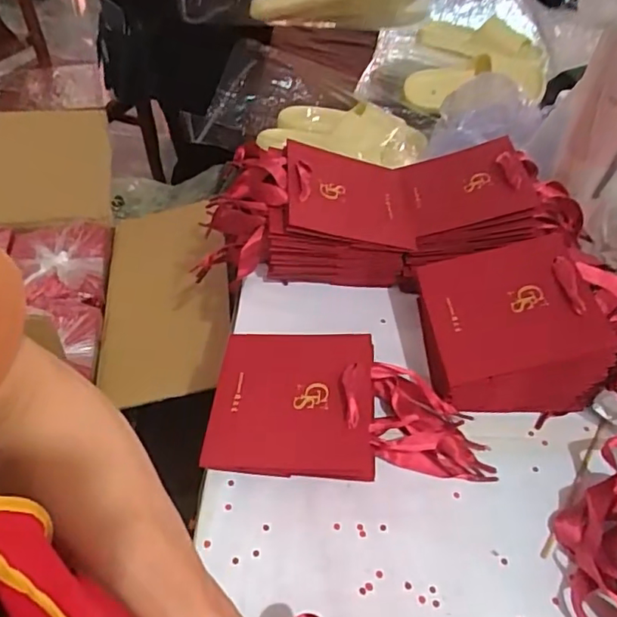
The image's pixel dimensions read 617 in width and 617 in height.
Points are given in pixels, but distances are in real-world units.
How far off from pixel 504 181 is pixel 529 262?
12.7 centimetres

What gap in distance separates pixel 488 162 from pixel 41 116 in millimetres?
716

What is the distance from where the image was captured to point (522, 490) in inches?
19.23

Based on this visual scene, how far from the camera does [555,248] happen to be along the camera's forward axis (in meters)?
0.537

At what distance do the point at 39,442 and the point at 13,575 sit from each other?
0.421 ft

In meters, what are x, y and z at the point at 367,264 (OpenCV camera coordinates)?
(0.064, -0.048, 0.610)

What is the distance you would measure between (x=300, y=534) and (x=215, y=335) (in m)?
0.375

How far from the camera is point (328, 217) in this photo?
0.591m

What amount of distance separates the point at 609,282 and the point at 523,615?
30.7 centimetres

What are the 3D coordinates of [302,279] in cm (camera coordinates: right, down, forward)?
(-0.7, -3.3, 63.4)

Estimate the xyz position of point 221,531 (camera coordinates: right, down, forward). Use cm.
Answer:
(-6.9, 17.7, 44.9)

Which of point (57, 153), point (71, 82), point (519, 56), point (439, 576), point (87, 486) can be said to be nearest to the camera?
point (87, 486)

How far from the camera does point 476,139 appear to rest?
0.718 metres

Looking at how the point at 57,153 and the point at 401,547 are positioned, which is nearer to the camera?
the point at 401,547

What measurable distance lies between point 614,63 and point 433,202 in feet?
0.722

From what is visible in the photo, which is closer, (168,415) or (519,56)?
(168,415)

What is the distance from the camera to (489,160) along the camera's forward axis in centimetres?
64.9

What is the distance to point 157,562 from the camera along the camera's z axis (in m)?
0.291

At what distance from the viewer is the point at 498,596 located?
42.9 centimetres

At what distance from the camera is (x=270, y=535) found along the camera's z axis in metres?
0.448

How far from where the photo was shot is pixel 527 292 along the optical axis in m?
0.525

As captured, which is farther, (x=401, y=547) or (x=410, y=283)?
(x=410, y=283)

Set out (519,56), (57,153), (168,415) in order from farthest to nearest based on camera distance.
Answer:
(519,56) > (57,153) > (168,415)
